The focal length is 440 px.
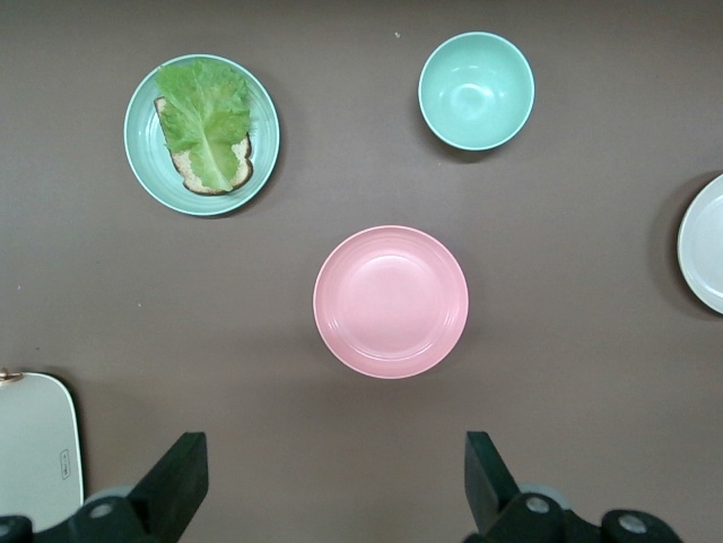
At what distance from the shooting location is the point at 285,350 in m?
0.597

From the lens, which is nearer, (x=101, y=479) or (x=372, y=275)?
(x=372, y=275)

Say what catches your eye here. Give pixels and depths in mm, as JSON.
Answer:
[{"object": "pink plate", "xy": [391, 301], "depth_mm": 584}]

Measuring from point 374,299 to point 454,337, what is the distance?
0.115 m

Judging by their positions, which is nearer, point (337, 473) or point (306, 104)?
point (306, 104)

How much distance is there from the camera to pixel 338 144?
1.879ft

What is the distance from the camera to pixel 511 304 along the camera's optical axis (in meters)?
0.582

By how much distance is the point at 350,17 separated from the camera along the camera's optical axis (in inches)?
21.99

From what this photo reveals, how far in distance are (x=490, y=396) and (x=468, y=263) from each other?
18.4 centimetres

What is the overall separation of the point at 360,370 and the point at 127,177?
40.6 cm

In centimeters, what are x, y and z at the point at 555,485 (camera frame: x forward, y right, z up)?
(59.7, 26.2, -28.8)

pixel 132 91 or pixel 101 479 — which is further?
pixel 101 479

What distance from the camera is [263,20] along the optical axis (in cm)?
56.3

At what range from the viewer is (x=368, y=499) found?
60.9cm

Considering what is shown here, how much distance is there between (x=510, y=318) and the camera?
583 mm

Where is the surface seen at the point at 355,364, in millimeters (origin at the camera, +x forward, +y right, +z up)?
(571, -13, -115)

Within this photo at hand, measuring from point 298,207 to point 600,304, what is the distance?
420 mm

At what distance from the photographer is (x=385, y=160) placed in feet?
1.879
